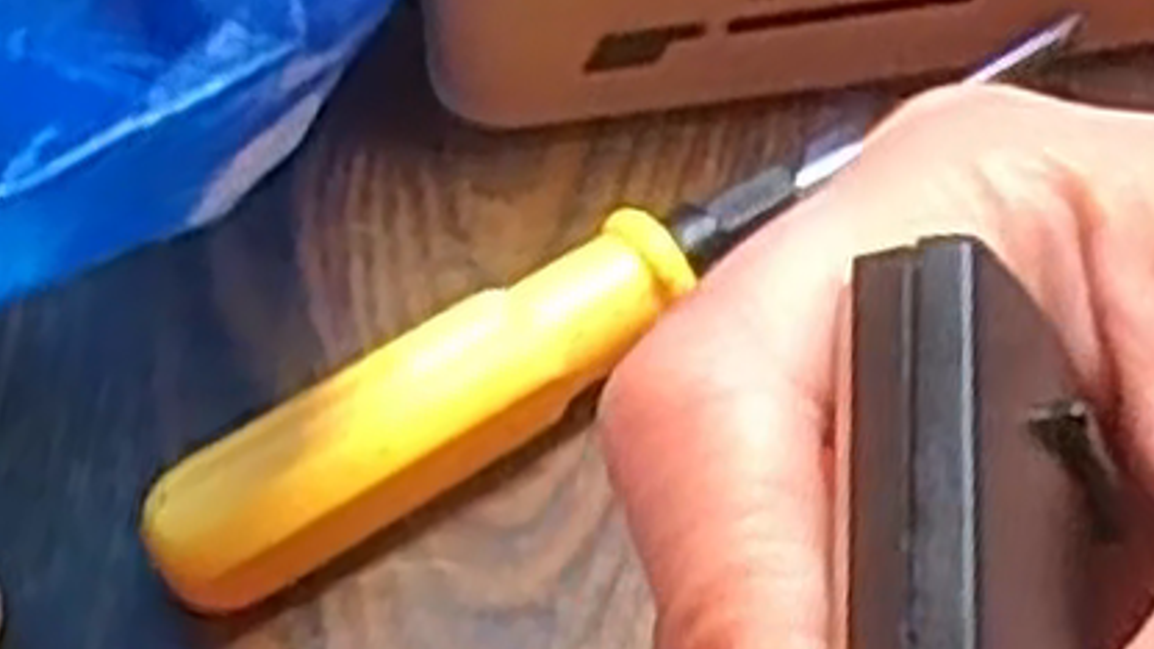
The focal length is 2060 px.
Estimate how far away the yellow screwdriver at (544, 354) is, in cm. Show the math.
Edge pixels: (147, 564), (857, 149)
Real size across the line of sight ≈ 11.7 cm
Size in pixels = √((857 − 147)² + (564 − 149)²) = 822 px
Depth = focal length × real size / size in pixels = 2060 × 11.7 / 822 = 29.3 cm
